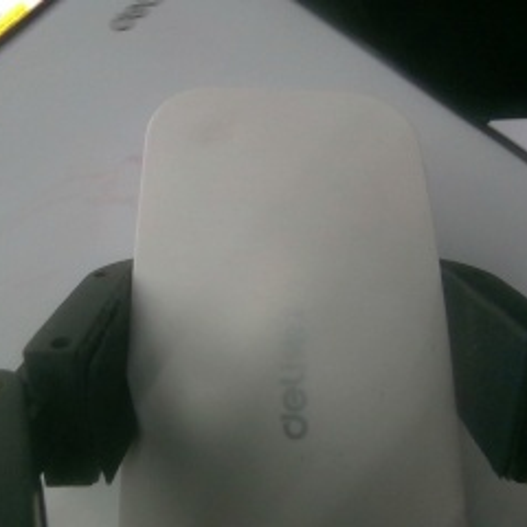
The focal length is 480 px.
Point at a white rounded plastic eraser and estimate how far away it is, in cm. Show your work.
Position in the image: (293, 380)
Edges: (135, 308), (442, 308)
Span in pixels = 442 - 135 = 307 px
Actual span ≈ 5.9 cm
Distance from the camera = focal length × actual span / span in pixels = 480 × 5.9 / 307 = 9.2 cm
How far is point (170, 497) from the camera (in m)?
0.082
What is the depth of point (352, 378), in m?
0.086
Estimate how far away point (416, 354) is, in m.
0.089
